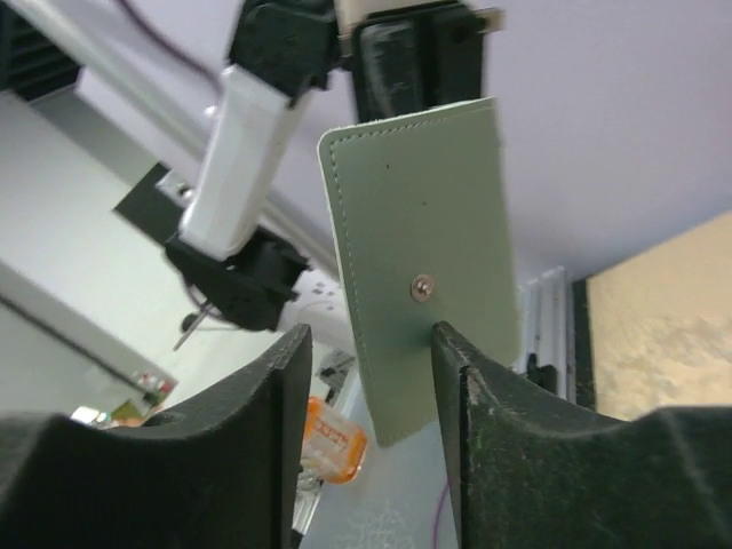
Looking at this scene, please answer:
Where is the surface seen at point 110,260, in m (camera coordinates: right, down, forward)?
(-1.609, -0.125, 2.720)

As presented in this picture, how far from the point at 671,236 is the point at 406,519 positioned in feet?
1.766

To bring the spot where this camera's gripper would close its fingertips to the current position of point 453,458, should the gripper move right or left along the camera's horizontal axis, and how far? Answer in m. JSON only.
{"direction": "right", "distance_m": 0.020}

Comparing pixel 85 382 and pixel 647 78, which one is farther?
pixel 85 382

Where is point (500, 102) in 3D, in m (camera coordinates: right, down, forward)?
(0.164, -0.230, 0.577)

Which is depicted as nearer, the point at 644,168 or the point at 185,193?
the point at 644,168

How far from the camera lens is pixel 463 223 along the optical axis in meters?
0.151

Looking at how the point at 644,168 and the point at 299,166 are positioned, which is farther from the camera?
the point at 299,166

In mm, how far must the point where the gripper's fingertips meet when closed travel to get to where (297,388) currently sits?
39

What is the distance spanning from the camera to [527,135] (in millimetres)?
594

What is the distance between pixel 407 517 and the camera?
611 mm

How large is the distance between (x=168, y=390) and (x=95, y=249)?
37.78 inches

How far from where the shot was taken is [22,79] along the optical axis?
2773 mm

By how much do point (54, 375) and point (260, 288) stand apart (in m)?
2.775

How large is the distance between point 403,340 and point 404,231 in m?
0.035

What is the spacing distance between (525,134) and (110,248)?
9.252 ft

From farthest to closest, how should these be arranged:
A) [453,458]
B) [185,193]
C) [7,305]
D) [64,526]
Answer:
1. [7,305]
2. [185,193]
3. [453,458]
4. [64,526]

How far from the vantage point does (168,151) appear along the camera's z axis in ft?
3.165

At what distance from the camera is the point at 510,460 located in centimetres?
6.3

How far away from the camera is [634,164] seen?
1.887 feet

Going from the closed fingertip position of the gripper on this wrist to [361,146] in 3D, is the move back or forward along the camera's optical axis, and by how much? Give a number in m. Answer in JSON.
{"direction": "back", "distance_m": 0.024}

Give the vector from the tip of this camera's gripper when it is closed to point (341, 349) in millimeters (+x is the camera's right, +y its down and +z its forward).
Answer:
(-33, 57, 327)

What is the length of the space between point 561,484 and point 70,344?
126.88 inches

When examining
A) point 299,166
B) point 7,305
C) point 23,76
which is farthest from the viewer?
point 23,76

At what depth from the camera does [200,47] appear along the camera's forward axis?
645mm

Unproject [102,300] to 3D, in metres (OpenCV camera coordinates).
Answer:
(-1.593, 0.115, 2.612)

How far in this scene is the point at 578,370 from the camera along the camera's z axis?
0.562 metres
